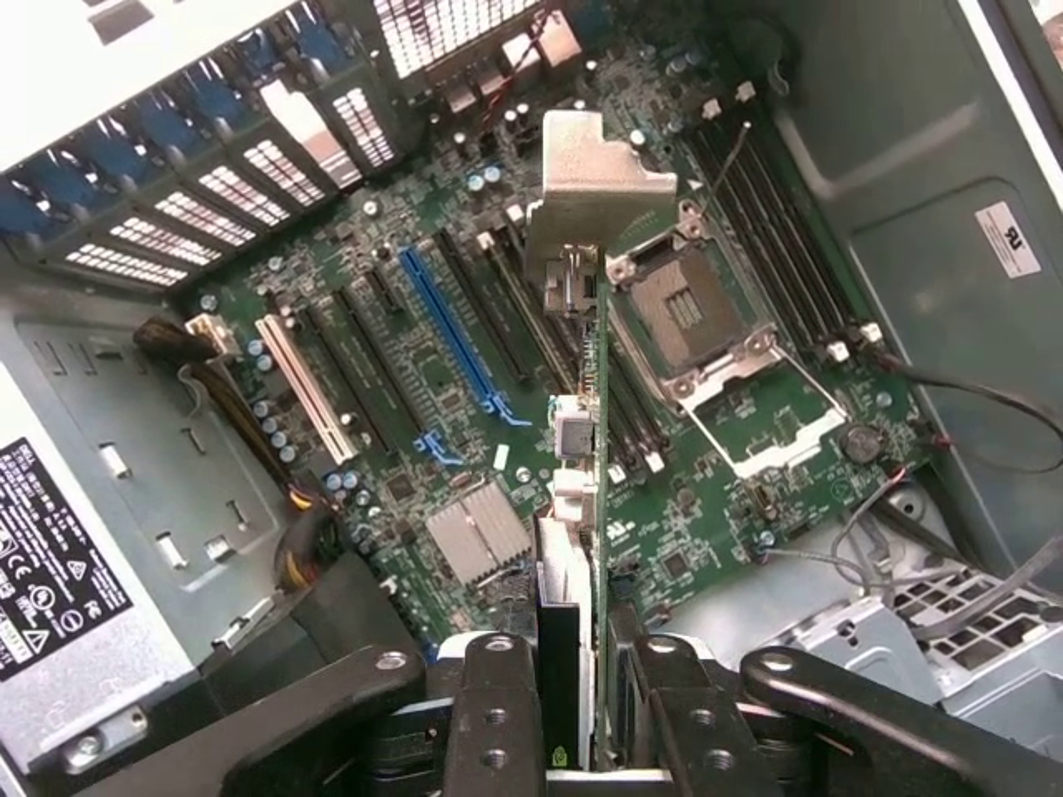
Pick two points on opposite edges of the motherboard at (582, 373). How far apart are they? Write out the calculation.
Physical size ~ 29.6 cm
Edge pixels: (432, 122), (712, 589)
Size in pixels = sqrt((712 - 432)**2 + (589 - 122)**2) = 545 px
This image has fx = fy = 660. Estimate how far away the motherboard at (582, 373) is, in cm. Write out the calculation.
Depth = focal length * physical size / size in pixels = 660 * 29.6 / 545 = 35.8 cm
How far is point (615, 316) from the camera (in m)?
0.354
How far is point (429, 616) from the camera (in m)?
0.360
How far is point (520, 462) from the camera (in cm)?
35.8
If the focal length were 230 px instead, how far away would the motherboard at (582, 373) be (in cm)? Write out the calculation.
Depth = focal length * physical size / size in pixels = 230 * 29.6 / 545 = 12.5 cm
